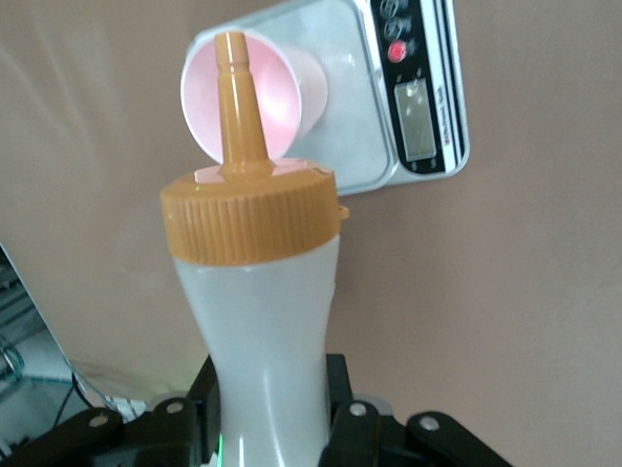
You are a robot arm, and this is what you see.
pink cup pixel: [283, 91]
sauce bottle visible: Yes.
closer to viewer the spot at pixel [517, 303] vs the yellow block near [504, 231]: Not in this picture.
